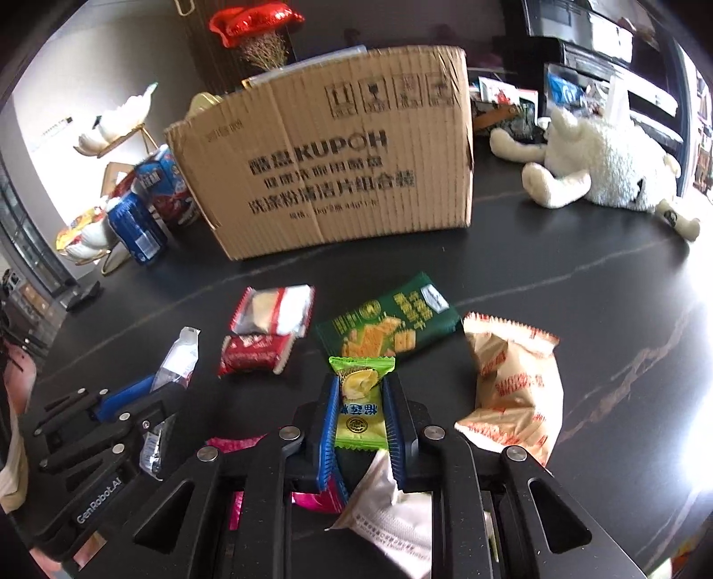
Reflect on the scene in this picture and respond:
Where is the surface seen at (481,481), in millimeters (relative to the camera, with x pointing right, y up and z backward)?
(36, -52, -64)

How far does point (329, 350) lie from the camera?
0.576ft

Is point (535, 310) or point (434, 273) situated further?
point (434, 273)

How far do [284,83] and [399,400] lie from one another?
19.5cm

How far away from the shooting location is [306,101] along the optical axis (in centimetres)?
14.1

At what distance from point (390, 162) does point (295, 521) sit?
23.9 cm

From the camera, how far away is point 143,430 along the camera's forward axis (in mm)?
101

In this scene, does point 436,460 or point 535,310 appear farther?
point 535,310

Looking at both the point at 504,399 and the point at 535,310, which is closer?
the point at 504,399

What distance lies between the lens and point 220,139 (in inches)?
6.20

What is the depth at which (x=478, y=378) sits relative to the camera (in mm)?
131

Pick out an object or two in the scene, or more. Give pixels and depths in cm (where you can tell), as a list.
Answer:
- white wrapper (391, 511): 9.1 cm
- white plush toy (601, 165)
- small green-and-yellow durian candy packet (361, 396): 11.9 cm
- beige packet (511, 387): 10.5 cm

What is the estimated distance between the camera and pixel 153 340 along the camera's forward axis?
22.5 cm

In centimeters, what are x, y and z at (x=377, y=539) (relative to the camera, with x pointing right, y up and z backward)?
(0.7, -10.0, -8.7)

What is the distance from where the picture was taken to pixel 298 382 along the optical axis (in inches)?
6.72

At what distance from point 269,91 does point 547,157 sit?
13.09 inches

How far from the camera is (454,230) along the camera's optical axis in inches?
9.08

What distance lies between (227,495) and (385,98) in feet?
0.70
